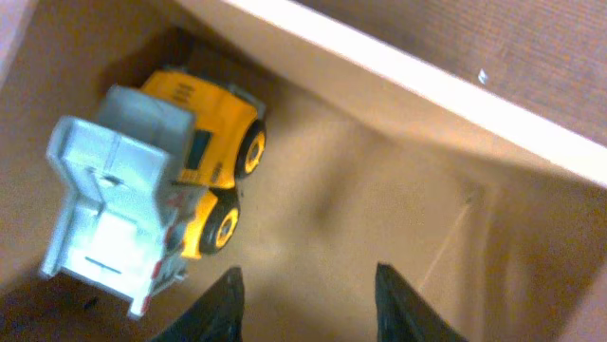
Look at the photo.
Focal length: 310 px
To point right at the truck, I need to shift 52 millimetres left and 30 millimetres up.
